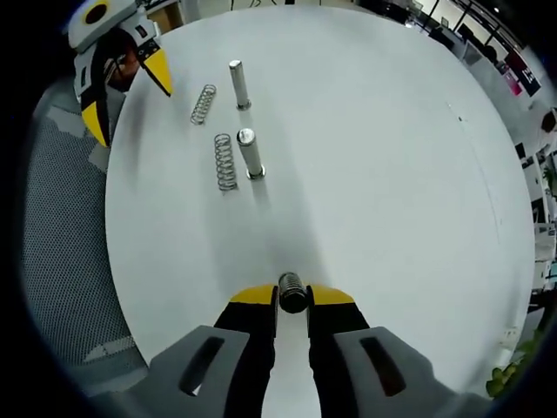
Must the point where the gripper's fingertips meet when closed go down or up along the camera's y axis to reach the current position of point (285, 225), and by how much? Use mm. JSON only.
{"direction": "up", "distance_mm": 47}

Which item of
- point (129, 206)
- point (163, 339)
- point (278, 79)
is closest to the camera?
point (163, 339)

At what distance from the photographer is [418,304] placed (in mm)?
132

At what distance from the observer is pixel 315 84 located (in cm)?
18.8

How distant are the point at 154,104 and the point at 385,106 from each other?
31.1 cm

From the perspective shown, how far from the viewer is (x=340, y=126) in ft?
0.57

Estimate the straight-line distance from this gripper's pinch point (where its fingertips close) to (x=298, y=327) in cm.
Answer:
3.8

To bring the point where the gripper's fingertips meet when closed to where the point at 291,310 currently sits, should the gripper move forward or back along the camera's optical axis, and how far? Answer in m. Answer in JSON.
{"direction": "back", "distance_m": 0.024}

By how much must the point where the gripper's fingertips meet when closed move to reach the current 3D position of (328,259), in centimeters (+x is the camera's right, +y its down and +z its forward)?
(3.1, -2.0, 1.7)

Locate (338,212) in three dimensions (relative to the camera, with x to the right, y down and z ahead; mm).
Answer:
(45, 4, 152)

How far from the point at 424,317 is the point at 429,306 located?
13mm

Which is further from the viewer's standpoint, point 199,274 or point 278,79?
point 278,79

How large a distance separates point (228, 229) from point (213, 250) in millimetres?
22

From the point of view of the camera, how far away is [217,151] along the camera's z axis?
16.1 centimetres

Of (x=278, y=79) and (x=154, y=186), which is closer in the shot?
(x=154, y=186)

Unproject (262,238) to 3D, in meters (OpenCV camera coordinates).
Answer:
(-0.018, 0.025, 0.145)

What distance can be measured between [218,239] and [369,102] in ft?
0.75

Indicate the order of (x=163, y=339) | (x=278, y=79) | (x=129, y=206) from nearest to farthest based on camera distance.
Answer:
(x=163, y=339) → (x=129, y=206) → (x=278, y=79)

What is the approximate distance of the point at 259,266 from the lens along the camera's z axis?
0.457 ft

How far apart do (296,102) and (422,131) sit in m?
0.17

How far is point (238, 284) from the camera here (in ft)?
0.44

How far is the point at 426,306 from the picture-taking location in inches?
5.17

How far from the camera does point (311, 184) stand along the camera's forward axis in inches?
6.16

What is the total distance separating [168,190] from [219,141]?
0.227 feet

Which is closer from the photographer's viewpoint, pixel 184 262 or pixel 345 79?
pixel 184 262

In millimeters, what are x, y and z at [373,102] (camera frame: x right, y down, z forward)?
(111, -132, 186)

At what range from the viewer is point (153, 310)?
0.404 ft
